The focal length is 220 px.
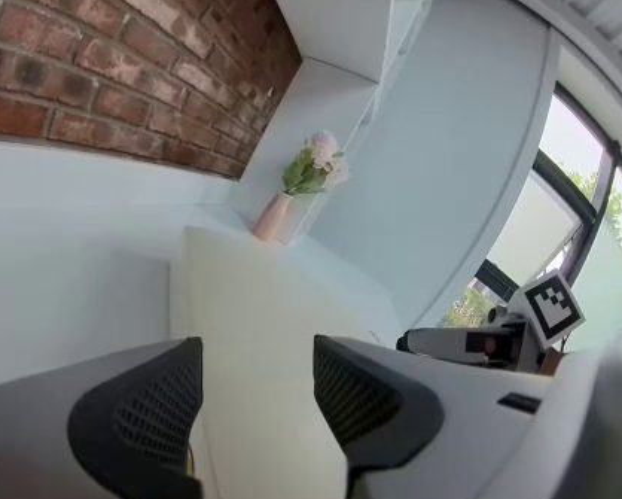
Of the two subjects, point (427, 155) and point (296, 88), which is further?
point (427, 155)

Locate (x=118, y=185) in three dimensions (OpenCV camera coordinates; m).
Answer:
(-0.308, -0.100, 0.268)

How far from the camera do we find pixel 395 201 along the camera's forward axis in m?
1.11

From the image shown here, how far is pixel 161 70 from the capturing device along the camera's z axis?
0.889 ft

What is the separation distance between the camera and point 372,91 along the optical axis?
20.29 inches

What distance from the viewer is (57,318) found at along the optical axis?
11.5 centimetres

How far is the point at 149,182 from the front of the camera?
0.33 metres

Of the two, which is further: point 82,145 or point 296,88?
point 296,88

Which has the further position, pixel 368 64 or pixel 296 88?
pixel 296 88

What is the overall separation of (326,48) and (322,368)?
2.146 feet

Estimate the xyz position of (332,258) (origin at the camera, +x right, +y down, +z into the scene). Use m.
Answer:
(0.079, 0.033, 0.833)

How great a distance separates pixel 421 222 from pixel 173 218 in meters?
1.11

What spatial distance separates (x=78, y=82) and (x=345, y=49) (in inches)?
21.70

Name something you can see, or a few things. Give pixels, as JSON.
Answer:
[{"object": "board", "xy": [253, 319]}]

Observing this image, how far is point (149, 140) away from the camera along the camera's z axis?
34.5 cm

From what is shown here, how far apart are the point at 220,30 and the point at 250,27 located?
0.10 metres

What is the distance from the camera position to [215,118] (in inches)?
18.92

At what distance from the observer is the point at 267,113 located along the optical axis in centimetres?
68.9
